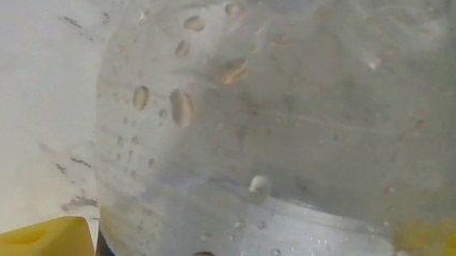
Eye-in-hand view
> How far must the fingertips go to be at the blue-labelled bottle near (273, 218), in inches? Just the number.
1.3
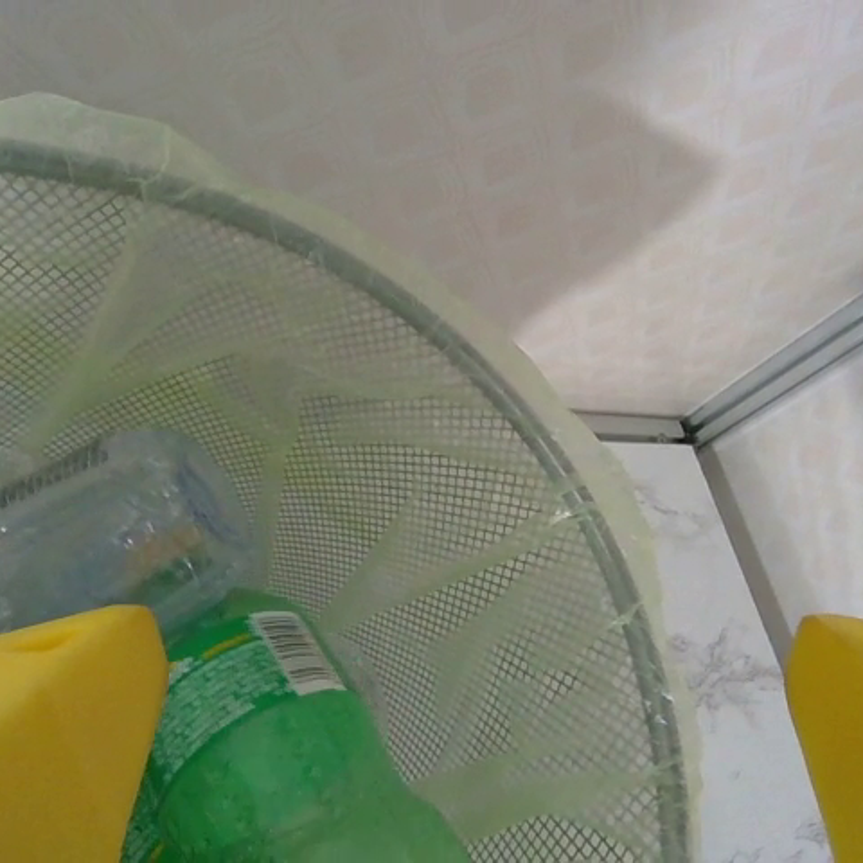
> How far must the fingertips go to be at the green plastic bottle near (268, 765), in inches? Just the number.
3.4
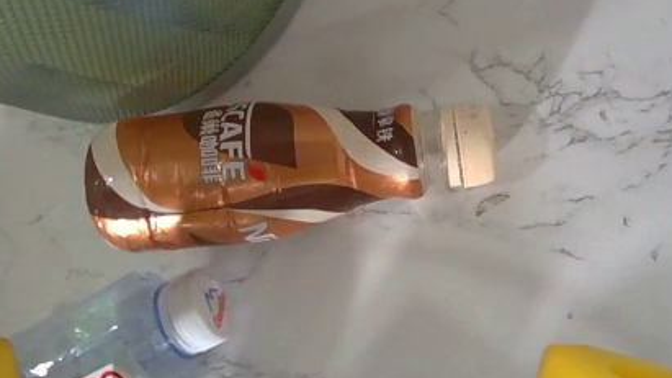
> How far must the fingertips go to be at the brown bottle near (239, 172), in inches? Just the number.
6.1
